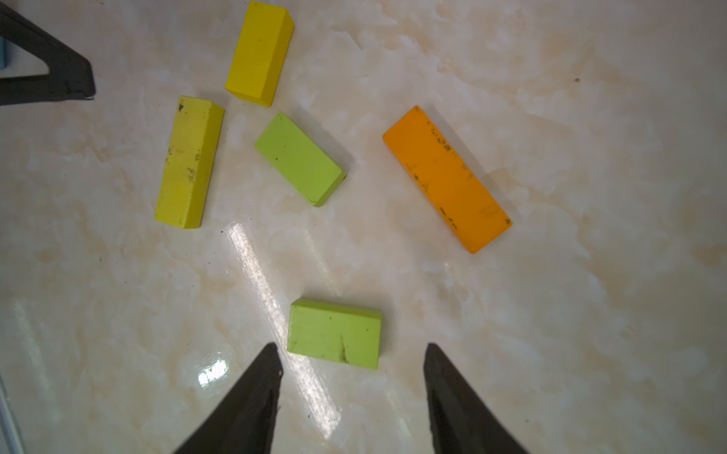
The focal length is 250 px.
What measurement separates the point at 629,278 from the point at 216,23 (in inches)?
12.77

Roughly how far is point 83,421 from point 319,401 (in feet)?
0.684

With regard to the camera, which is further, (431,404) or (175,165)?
(175,165)

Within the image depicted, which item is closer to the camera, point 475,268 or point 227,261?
point 475,268

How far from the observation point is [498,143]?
0.524 feet

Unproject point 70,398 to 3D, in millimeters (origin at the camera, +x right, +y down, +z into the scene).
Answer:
(-242, 141, 215)

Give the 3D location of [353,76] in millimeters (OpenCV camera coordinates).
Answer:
(-2, -94, 178)

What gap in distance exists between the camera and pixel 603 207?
14.9 cm

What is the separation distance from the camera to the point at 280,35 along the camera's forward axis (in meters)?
0.176

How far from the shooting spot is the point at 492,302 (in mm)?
157

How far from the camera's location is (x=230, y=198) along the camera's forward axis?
0.633 feet

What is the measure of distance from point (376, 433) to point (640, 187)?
21.3cm

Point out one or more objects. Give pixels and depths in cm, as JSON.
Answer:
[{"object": "lime-green rectangular block", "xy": [334, 333], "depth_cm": 16.1}]

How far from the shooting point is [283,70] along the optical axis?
0.189 metres

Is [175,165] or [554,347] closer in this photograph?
[554,347]

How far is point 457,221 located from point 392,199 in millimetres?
43

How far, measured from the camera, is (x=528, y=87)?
0.158 m

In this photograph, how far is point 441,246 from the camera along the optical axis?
16.4 cm
